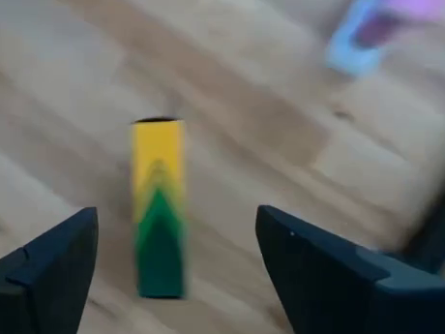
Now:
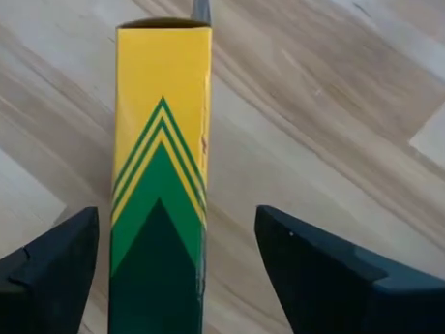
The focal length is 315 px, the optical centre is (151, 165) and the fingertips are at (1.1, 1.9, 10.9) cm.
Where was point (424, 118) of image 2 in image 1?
[317, 150]
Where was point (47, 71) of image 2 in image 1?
[77, 133]
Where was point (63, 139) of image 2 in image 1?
[90, 179]
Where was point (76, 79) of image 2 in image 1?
[97, 138]
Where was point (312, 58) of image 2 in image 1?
[246, 116]
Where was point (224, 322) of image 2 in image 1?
[209, 295]
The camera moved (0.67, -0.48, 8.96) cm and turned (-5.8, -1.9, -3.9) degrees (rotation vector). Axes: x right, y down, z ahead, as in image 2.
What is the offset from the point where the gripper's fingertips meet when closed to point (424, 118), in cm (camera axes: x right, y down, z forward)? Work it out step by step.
In image 1: (317, 150)
Lens distortion: small
Without the rotation = (317, 150) rotated by (5.8, 1.9, 3.9) degrees = (334, 129)
Parallax in x = 334 - 424 = -90 px
Pixels from centre = 334 - 151 = 183 px
Depth = (focal length · move right - pixels from centre · move ahead) / parallax = (315 · 0.67 - 183 · 8.96) / (-90) = (211.05 - 1639.68) / (-90) = -1428.63 / (-90) = 15.9 cm
Right of the camera ≈ 14.0 cm
Down from the camera ≈ -2.4 cm
Offset = (right, down, depth) - fingertips = (14.0, -2.4, 15.9) - (1.1, 1.9, 10.9) = (12.9, -4.3, 5.0) cm
If I closed now, would that point be between the fingertips? no
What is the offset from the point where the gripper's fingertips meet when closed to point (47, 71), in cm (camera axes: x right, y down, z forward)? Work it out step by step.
In image 1: (77, 133)
Lens distortion: small
Without the rotation = (77, 133) rotated by (5.8, 1.9, 3.9) degrees = (90, 96)
Parallax in x = 90 - 47 = 43 px
Pixels from centre = 90 - 151 = -61 px
Depth = (focal length · move right - pixels from centre · move ahead) / parallax = (315 · 0.67 - (-61) · 8.96) / 43 = (211.05 - (-546.56)) / 43 = 757.61 / 43 = 17.6 cm
Right of the camera = (x - centre x) · depth / focal length = (47 - 151) · 17.6 / 315 = -5.8 cm
Down from the camera = (y - centre y) · depth / focal length = (71 - 165) · 17.6 / 315 = -5.3 cm
Offset = (right, down, depth) - fingertips = (-5.8, -5.3, 17.6) - (1.1, 1.9, 10.9) = (-6.9, -7.2, 6.7) cm
If I closed now, would that point be between the fingertips? no
